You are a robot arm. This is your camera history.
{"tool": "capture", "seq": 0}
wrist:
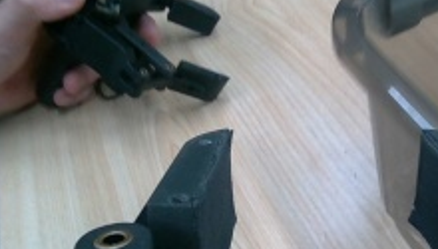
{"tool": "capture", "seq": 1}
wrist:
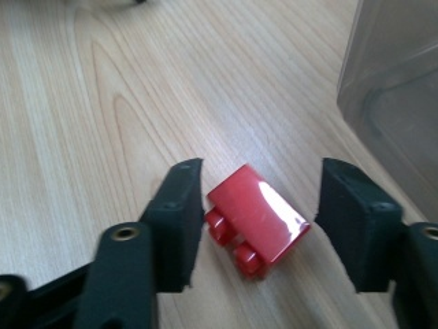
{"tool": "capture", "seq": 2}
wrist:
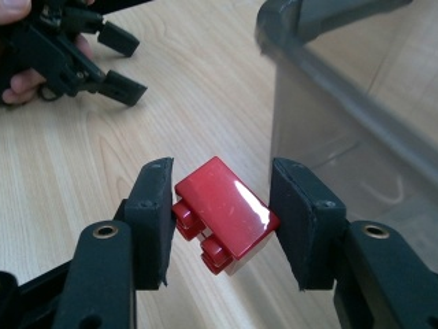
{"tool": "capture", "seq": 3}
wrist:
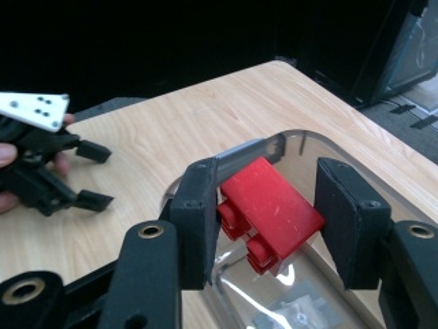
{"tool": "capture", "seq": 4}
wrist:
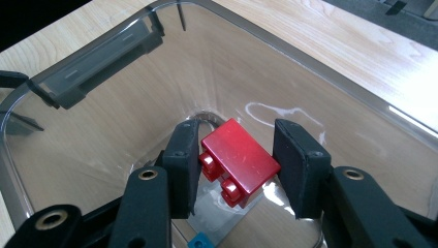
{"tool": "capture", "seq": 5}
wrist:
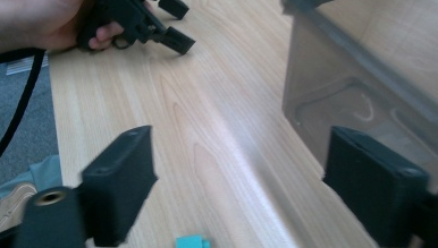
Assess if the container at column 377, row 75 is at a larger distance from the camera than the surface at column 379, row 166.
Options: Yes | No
Yes
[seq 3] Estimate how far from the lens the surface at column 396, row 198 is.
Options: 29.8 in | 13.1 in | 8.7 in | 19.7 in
8.7 in
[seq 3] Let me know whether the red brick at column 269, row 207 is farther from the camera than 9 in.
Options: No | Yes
No
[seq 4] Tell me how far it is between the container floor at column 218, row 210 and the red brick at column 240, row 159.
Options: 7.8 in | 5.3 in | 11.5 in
5.3 in
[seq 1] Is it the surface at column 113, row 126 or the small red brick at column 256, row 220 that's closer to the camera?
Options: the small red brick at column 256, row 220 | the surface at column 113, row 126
the small red brick at column 256, row 220
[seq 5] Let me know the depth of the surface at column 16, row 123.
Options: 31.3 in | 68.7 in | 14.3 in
14.3 in
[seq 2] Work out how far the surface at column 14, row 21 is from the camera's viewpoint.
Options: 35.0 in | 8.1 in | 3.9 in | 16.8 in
8.1 in
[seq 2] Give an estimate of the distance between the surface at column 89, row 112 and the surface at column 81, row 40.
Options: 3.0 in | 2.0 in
3.0 in
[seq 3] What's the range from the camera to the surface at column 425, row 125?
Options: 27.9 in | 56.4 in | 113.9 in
56.4 in
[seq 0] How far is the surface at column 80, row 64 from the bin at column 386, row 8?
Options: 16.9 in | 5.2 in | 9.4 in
9.4 in
